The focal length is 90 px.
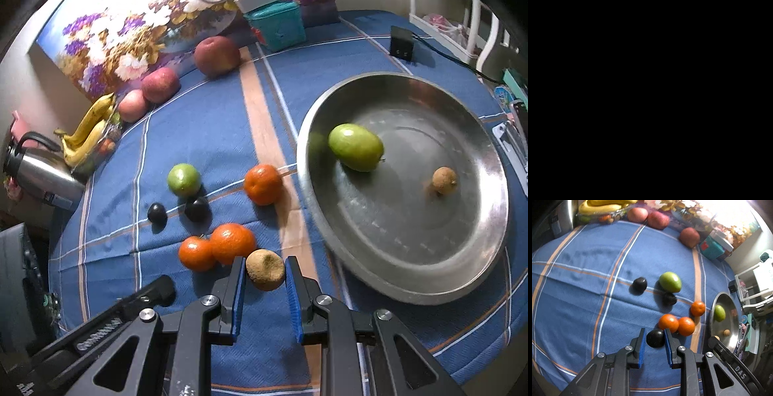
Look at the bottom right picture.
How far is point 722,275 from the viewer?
33.3cm

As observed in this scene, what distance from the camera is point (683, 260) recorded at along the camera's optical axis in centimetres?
23.7

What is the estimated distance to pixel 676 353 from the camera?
0.249 feet

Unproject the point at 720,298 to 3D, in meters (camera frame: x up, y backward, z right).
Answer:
(0.027, -0.245, 0.215)

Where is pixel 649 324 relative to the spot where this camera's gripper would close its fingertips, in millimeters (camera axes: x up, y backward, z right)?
(1, -38, -8)

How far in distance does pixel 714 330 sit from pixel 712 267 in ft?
0.819

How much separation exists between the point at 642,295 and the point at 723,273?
429 millimetres

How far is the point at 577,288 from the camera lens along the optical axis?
13.1 centimetres

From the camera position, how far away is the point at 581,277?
137 mm

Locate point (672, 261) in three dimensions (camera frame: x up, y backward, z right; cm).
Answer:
(11.8, -22.1, 4.8)

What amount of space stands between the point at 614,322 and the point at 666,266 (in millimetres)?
170

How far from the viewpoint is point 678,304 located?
0.199 meters

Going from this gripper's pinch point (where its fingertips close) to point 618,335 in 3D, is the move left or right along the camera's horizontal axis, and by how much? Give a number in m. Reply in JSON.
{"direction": "left", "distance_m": 0.060}

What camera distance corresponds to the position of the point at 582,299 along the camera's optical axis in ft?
0.432

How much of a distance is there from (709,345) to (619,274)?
0.212 metres

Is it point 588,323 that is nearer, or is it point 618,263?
point 588,323

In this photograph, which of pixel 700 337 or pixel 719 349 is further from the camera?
pixel 700 337

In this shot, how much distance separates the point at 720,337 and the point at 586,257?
0.439m

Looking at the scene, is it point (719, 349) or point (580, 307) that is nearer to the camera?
point (719, 349)

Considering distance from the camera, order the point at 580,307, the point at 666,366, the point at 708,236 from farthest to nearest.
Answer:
the point at 708,236 > the point at 666,366 > the point at 580,307

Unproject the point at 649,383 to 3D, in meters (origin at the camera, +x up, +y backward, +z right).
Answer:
(-0.155, -0.138, -0.009)

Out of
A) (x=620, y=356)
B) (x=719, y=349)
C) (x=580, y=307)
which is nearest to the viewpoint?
(x=620, y=356)

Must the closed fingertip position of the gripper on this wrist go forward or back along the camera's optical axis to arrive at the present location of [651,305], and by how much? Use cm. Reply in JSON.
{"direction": "forward", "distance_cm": 4.6}

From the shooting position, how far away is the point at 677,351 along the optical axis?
0.077m

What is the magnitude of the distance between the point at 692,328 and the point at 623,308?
0.133 metres

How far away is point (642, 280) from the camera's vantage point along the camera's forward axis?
6.42 inches

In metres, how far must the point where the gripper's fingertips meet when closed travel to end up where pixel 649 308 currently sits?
0.054
